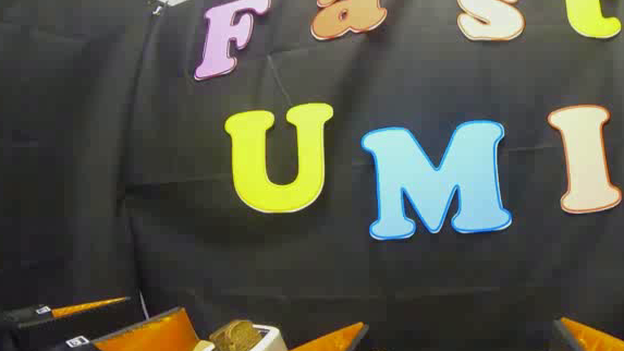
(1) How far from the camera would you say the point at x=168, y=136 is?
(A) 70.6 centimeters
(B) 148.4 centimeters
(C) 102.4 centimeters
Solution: C
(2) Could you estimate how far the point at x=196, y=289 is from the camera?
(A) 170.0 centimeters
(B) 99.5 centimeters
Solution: B
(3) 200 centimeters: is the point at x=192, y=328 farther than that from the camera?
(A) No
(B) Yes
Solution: A
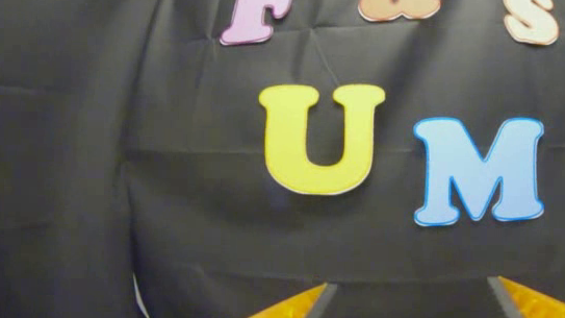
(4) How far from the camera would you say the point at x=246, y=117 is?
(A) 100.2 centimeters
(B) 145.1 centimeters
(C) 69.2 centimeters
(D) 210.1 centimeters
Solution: A
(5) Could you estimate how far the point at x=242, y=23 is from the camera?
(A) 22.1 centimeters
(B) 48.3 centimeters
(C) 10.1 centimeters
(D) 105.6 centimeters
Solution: D
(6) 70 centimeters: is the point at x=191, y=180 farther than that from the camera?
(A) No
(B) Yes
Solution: B
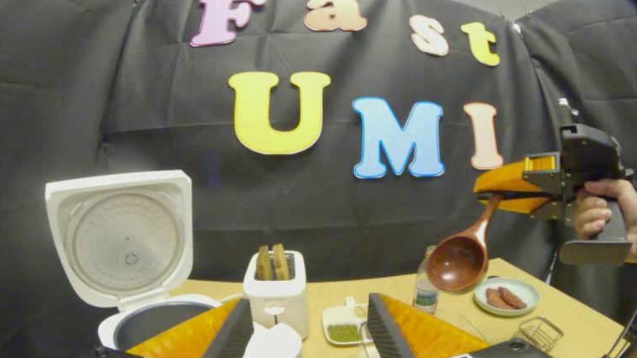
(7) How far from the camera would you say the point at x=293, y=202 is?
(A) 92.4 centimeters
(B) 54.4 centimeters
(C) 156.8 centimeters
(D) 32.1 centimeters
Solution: A
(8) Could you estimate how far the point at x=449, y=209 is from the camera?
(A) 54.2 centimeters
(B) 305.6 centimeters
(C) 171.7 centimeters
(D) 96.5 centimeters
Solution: D
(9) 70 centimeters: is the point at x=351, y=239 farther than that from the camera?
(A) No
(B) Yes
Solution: B
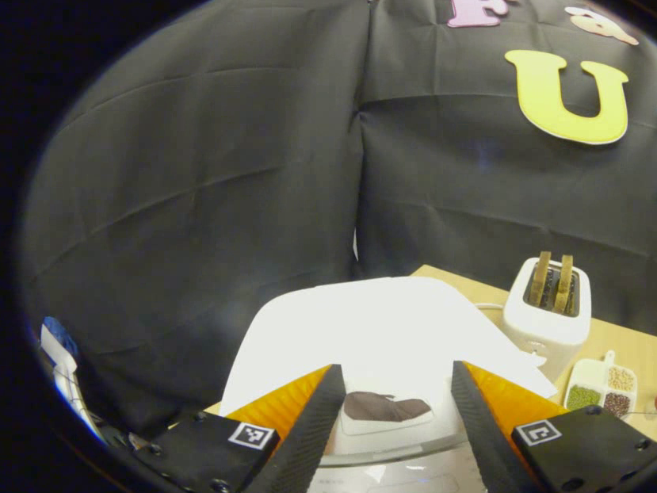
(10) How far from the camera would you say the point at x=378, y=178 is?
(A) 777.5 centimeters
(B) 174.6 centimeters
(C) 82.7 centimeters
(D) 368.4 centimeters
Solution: C
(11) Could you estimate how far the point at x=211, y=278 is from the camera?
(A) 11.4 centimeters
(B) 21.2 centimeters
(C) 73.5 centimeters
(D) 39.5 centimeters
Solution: C
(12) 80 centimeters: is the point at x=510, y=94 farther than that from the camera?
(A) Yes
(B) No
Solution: B
